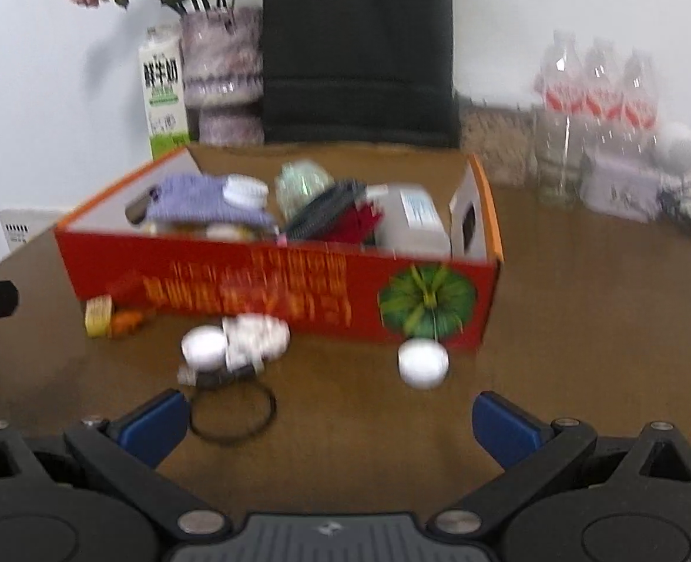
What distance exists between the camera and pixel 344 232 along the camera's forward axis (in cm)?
30.3

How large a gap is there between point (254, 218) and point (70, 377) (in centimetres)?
18.0

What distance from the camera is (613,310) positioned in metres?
0.316

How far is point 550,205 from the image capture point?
501 millimetres

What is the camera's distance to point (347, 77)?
1.739 feet

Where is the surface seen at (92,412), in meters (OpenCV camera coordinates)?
(-0.157, 0.081, 0.230)

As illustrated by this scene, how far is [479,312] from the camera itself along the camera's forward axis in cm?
25.7

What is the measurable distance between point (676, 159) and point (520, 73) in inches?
10.56

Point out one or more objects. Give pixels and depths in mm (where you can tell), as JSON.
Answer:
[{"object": "thin black ring", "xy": [232, 411]}, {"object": "white plastic bottle", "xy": [416, 218], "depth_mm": 296}, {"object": "round white lid", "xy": [423, 363], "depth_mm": 256}, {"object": "white cap", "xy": [246, 190], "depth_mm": 373}]

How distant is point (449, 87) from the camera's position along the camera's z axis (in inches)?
19.46

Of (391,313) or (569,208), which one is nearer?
(391,313)

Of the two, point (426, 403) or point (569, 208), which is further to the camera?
point (569, 208)

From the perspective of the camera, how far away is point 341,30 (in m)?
0.499

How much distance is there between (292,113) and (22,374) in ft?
1.533

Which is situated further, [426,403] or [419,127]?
[419,127]

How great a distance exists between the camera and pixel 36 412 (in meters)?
0.224

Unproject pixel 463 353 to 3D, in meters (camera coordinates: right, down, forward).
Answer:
(0.078, 0.047, 0.278)

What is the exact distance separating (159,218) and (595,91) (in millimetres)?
571
